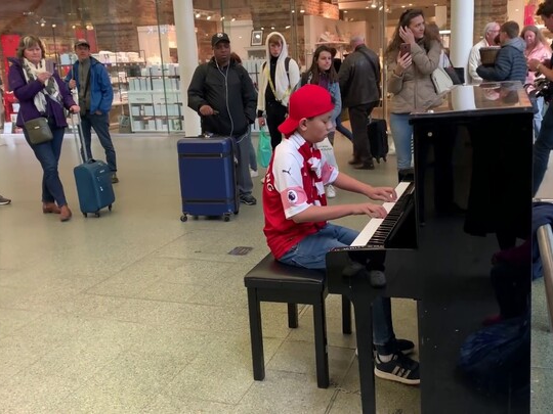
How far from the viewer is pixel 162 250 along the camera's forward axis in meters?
4.66

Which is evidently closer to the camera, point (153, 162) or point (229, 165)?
point (229, 165)

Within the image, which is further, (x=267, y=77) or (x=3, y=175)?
(x=3, y=175)

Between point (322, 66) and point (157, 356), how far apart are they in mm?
4247

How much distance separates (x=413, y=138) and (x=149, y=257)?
305 centimetres

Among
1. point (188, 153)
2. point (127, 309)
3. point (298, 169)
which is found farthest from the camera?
point (188, 153)

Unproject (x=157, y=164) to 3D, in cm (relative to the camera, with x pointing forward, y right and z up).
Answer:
(883, -175, 63)

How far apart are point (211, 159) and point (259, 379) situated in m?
2.88

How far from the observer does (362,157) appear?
297 inches

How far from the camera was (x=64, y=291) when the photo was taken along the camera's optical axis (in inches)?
155

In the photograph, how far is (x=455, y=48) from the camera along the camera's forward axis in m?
8.47

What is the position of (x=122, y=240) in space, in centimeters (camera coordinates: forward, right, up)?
(501, -128, -28)

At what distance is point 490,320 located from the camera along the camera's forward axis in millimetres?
1975

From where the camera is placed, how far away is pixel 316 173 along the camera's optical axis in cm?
262

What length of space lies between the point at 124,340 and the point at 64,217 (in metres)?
2.93

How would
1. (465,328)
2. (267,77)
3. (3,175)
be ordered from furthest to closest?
(3,175)
(267,77)
(465,328)

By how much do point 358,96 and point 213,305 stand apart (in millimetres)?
4452

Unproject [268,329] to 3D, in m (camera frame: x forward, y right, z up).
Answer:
(3.20, -0.04, -0.66)

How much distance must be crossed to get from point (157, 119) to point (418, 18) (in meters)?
9.37

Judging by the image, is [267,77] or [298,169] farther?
[267,77]

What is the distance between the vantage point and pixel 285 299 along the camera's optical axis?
2520 mm

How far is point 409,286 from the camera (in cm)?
200

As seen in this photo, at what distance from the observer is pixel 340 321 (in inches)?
128
